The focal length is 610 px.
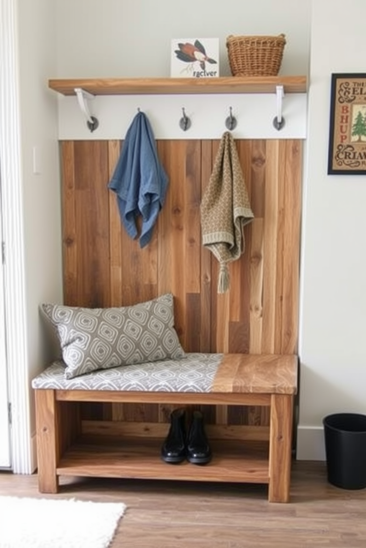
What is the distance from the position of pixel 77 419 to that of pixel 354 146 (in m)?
1.89

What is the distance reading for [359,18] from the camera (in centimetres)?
264

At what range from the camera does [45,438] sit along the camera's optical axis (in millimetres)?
2594

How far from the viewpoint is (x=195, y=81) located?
2682 millimetres

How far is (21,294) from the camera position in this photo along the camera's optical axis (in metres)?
2.66

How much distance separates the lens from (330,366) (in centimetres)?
285

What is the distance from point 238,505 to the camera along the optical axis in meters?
2.52

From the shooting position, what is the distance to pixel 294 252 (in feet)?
9.62

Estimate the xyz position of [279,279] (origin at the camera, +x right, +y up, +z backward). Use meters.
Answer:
(0.47, -0.03, -2.96)

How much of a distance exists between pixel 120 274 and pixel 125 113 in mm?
790

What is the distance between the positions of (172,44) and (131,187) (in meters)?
0.69

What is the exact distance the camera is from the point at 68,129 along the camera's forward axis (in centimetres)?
300

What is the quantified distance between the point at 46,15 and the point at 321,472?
250cm

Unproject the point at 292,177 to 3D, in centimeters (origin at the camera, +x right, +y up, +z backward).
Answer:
(52, 46, -290)

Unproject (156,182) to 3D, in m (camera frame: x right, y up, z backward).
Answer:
(-0.12, 0.43, -2.83)

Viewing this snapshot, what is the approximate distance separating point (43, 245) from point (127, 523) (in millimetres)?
1297

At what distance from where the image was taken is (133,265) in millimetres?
3047

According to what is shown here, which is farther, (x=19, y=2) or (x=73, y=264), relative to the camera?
(x=73, y=264)

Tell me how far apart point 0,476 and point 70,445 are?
1.12ft
